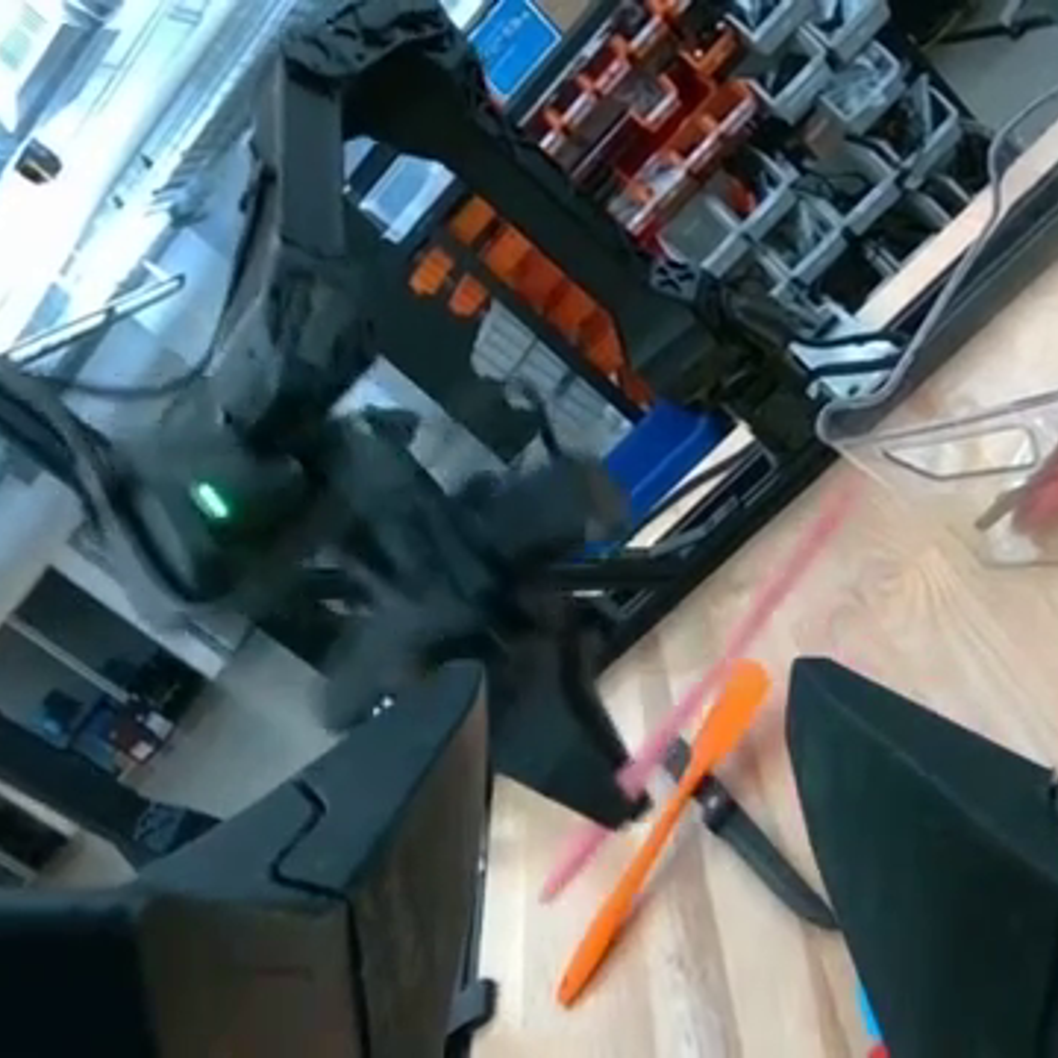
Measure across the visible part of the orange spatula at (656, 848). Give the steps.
Physical size ≈ 20.6 cm
Edge pixels: (569, 1004), (759, 665)
Size in the image = sqrt((759 - 569)^2 + (1004 - 665)^2) = 389 px
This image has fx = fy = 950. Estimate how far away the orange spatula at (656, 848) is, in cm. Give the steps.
Distance from the camera = focal length * physical size / size in the image = 950 * 20.6 / 389 = 50.3 cm
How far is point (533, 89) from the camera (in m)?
2.135
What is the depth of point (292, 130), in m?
0.463
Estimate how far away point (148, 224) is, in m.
4.672
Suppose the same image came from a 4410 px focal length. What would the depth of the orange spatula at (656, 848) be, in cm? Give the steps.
Distance from the camera = focal length * physical size / size in the image = 4410 * 20.6 / 389 = 233.5 cm
